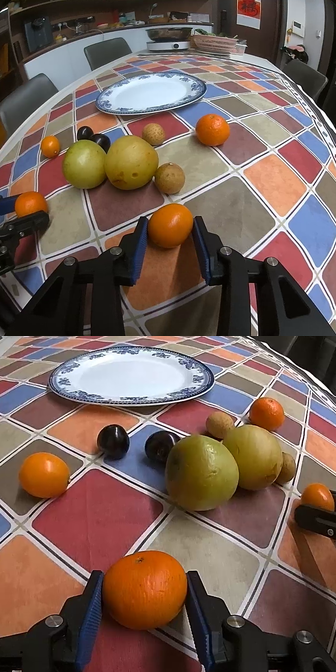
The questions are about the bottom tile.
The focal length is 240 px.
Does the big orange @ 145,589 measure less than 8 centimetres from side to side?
yes
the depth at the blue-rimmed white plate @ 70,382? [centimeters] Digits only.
25.4
